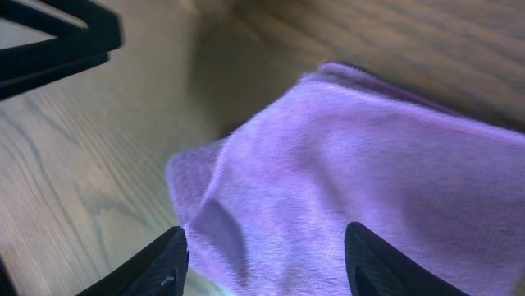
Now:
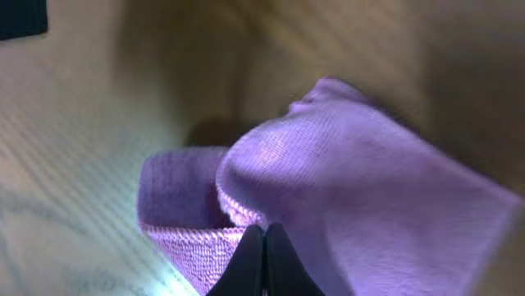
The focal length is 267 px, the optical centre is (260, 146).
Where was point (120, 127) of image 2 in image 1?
[168, 136]
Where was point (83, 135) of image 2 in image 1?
[145, 146]
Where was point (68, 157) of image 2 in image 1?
[136, 164]
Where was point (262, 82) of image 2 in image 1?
[270, 79]
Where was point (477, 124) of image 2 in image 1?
[513, 74]
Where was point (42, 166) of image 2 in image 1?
[121, 173]
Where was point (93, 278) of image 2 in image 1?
hidden
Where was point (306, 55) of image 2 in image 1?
[306, 46]
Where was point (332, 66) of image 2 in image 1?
[332, 50]
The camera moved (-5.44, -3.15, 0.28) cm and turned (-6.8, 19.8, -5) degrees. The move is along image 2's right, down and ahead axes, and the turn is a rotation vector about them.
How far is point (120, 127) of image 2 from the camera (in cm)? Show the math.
In image 1: (168, 136)
Lens distortion: small
With the camera's turn undone = (168, 136) rotated by (6.8, -19.8, 5) degrees = (46, 83)
Parallax in x = 46 - 120 = -74 px
Pixels from centre = 46 - 260 = -214 px
Depth = (focal length × move right - pixels from centre × move ahead) / parallax = (267 × (-5.44) - (-214) × 0.28) / (-74) = (-1452.48 - (-59.92)) / (-74) = -1392.56 / (-74) = 18.8 cm
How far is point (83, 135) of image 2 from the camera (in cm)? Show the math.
In image 1: (145, 146)
Lens distortion: small
With the camera's turn undone = (145, 146) rotated by (6.8, -19.8, 5) degrees = (10, 92)
Parallax in x = 10 - 83 = -73 px
Pixels from centre = 10 - 260 = -250 px
Depth = (focal length × move right - pixels from centre × move ahead) / parallax = (267 × (-5.44) - (-250) × 0.28) / (-73) = (-1452.48 - (-70)) / (-73) = -1382.48 / (-73) = 18.9 cm
